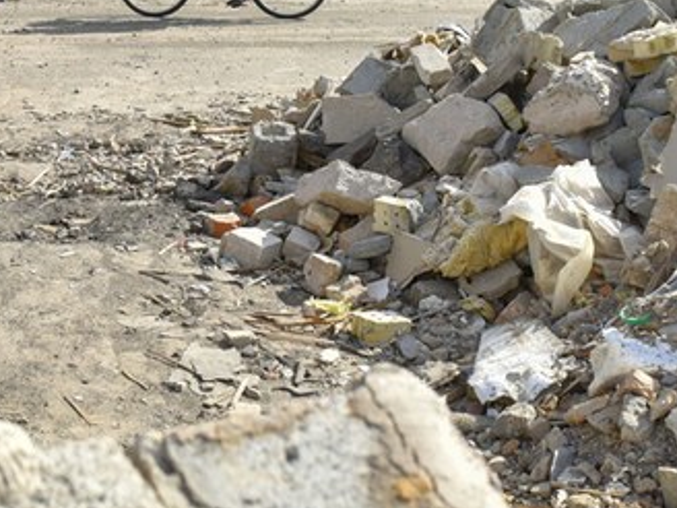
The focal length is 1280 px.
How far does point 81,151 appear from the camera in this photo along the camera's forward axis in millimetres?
7194

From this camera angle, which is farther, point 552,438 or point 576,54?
point 576,54

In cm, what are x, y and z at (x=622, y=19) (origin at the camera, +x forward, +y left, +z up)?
(661, -141, 119)

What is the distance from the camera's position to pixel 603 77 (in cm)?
607

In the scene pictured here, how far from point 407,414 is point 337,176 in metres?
4.05

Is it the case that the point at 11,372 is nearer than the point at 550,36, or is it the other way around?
the point at 11,372

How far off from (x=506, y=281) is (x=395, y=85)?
6.81 ft

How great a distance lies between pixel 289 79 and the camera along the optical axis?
359 inches

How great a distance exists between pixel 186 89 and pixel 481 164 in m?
3.18

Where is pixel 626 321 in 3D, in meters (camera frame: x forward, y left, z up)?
(4.63, -0.97, -0.22)

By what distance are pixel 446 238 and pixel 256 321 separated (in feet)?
2.84

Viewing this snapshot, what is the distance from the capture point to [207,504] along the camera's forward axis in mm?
1764

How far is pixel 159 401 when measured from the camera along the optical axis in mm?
4604

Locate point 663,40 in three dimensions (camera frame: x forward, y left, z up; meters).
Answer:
(6.14, -1.49, 1.00)

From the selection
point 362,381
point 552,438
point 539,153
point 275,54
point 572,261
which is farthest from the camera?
point 275,54

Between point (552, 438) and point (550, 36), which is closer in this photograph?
point (552, 438)

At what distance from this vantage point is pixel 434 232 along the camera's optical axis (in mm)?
5642

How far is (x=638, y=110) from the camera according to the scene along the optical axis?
19.9ft

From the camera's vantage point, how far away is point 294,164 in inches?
267

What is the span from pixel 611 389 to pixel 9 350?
2.20m

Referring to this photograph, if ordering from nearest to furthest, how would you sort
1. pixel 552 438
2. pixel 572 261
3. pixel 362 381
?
1. pixel 362 381
2. pixel 552 438
3. pixel 572 261

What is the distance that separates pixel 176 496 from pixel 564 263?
11.3ft

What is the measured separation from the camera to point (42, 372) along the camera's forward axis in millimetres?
4719
